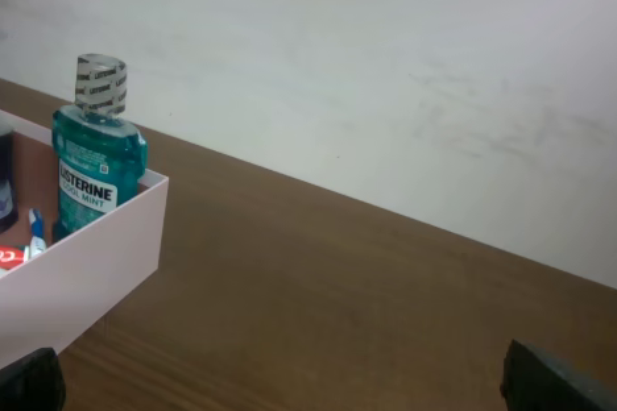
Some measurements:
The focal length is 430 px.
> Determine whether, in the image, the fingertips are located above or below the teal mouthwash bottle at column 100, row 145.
below
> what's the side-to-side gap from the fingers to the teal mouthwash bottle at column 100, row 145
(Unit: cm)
left: 11.5 cm
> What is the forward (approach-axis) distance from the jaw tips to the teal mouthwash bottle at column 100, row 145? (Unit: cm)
21.2 cm
